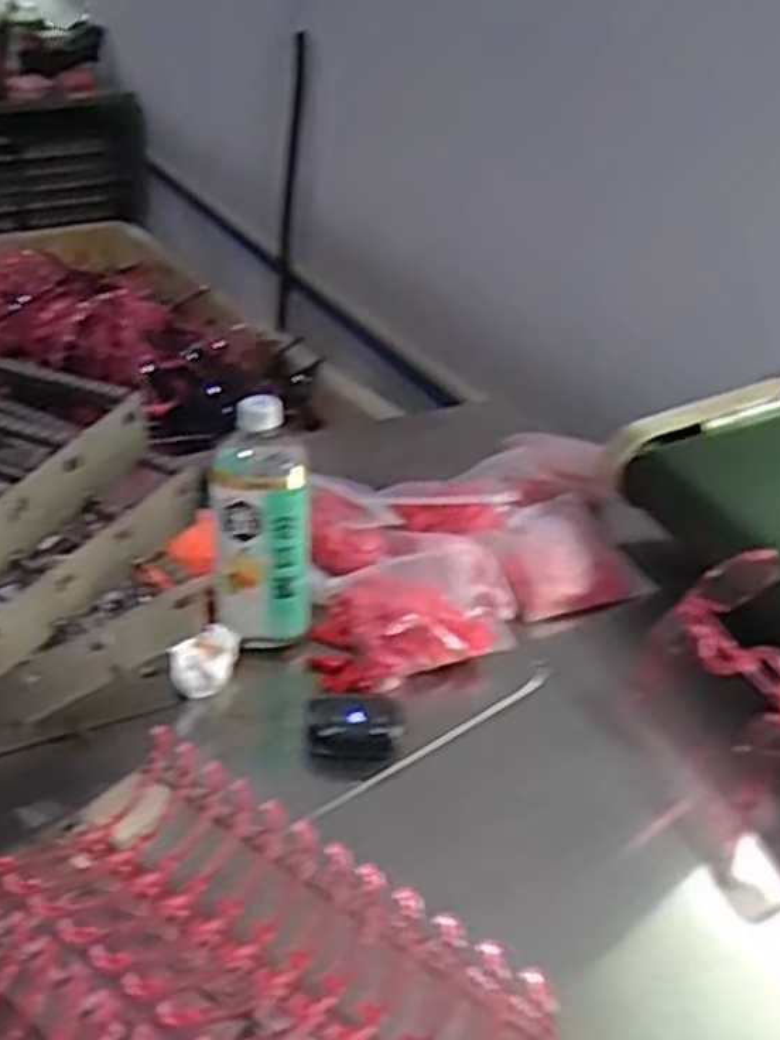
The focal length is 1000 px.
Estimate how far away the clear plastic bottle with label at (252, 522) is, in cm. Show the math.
Edges: (255, 394), (262, 650)
Actual span ≈ 22.1 cm
Span in pixels = √((262 − 255)² + (650 − 394)²) = 256 px
Depth = focal length × actual span ÷ span in pixels = 1000 × 22.1 ÷ 256 = 86.3 cm
